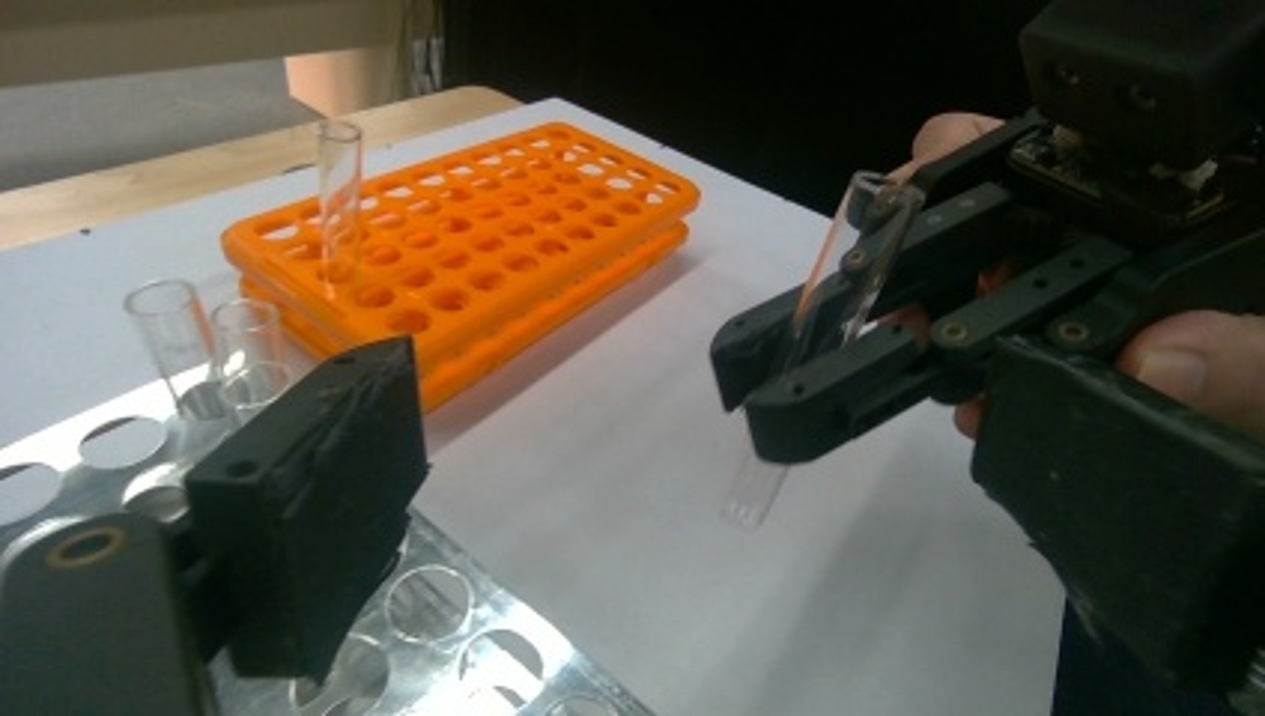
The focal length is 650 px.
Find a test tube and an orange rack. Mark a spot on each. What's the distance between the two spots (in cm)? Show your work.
Test tube: pixel (341, 153), depth ≈ 23.7 cm
Orange rack: pixel (511, 228), depth ≈ 33.8 cm
Difference across the image ≈ 4.5 cm
Depth difference = 33.8 − 23.7 = 10.1 cm
Straight-line distance = √(difference across the image² + depth difference²) = √(4.5² + 10.1²) = 11.1 cm
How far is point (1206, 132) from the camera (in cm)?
12.9
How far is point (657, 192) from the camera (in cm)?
39.9
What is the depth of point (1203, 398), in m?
0.127
